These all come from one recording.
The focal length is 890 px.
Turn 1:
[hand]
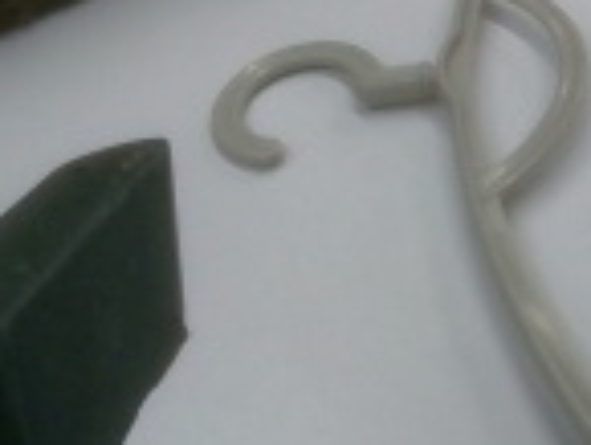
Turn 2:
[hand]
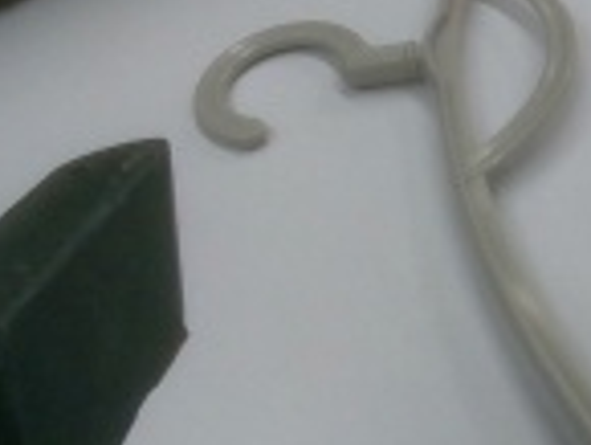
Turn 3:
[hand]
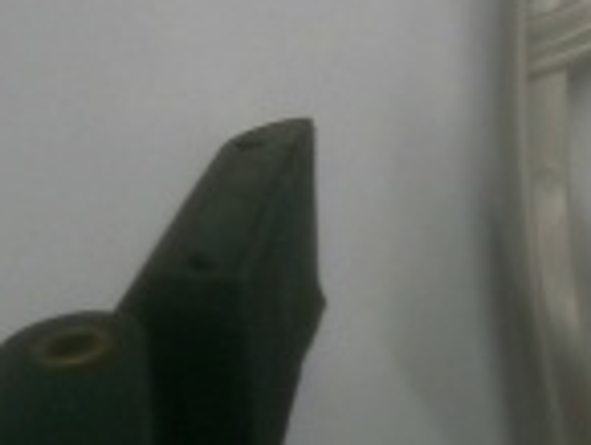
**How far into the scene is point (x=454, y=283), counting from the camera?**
It's roughly 0.128 m from the lens.

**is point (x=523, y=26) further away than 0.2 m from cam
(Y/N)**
N

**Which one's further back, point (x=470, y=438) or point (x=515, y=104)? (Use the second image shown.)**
I think point (x=515, y=104).

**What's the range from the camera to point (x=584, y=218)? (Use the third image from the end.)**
The depth is 0.257 m.

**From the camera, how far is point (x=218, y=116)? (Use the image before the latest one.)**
It's 0.312 m away.

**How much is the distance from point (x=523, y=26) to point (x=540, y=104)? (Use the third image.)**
Somewhere around 0.012 m.

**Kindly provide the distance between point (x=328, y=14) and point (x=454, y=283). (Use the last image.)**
Roughly 0.047 m.

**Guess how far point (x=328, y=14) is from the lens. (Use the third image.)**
Depth: 0.141 m.

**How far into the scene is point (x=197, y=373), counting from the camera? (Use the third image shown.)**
Close to 0.071 m.

